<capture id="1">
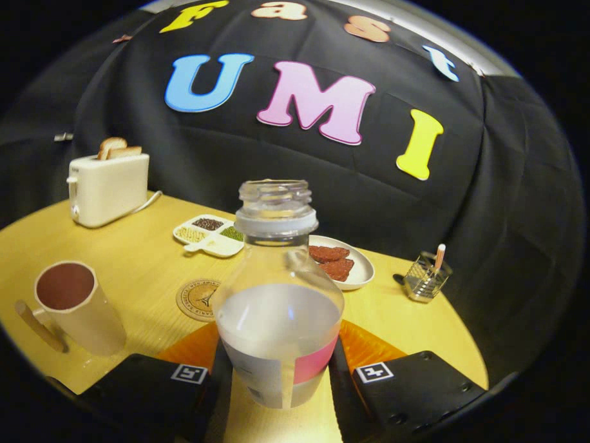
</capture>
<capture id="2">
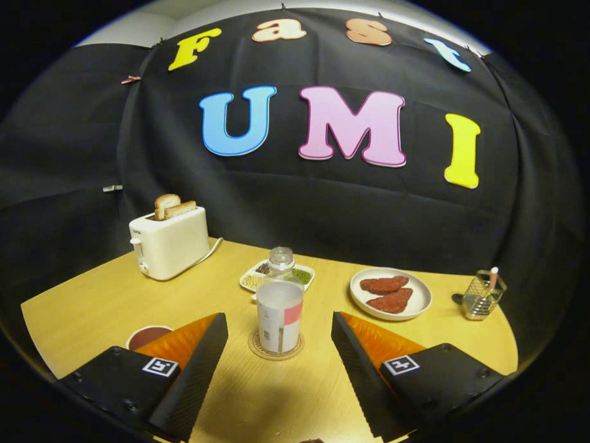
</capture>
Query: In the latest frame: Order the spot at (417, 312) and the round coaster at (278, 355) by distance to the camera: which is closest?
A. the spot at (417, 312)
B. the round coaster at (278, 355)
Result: B.
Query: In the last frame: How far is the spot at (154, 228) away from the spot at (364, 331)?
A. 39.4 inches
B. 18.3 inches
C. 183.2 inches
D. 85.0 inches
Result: B.
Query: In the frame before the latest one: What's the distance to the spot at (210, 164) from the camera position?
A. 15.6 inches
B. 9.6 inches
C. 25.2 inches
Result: C.
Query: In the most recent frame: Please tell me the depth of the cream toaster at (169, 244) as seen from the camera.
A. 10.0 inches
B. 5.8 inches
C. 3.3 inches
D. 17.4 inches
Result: D.
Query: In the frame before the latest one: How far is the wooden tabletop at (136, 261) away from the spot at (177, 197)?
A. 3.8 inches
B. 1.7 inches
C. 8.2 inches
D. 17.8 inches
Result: D.
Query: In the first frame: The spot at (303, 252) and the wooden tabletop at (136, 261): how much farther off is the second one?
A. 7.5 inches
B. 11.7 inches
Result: A.
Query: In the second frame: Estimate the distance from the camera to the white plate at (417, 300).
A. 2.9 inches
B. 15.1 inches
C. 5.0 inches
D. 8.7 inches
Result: B.
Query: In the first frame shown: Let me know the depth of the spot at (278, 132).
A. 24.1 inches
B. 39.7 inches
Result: A.
